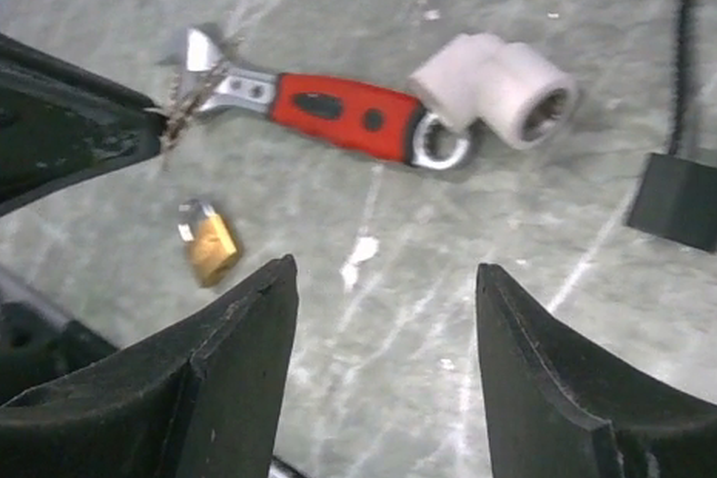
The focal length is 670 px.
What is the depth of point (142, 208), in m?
0.473
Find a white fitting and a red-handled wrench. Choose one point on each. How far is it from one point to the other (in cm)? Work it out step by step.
White fitting: at (525, 87), depth ≈ 27.1 cm
Red-handled wrench: at (370, 119), depth ≈ 34.3 cm
Difference in the image plane ≈ 6.7 cm
Depth difference = 34.3 - 27.1 = 7.2 cm
Straight-line distance = √(difference in the image plane² + depth difference²) = √(6.7² + 7.2²) = 9.8 cm
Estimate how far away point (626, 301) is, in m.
0.274
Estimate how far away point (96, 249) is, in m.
0.500
